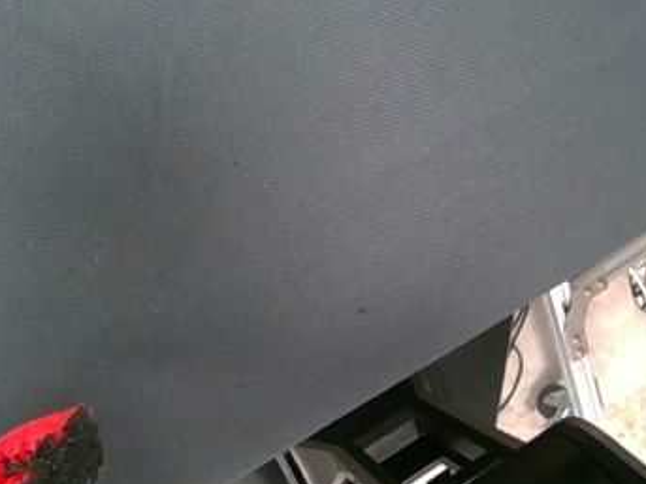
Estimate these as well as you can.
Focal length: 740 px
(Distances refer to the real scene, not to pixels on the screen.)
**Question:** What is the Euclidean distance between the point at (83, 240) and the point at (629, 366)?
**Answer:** 1.537 metres

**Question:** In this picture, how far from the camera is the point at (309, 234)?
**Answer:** 0.182 metres

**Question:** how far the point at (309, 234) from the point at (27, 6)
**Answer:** 0.077 metres

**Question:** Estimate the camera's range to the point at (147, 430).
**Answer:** 0.178 metres

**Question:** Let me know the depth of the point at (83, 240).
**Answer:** 0.162 metres

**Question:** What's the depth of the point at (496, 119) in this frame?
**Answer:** 0.194 metres

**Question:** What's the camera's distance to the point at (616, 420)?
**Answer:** 1.535 metres

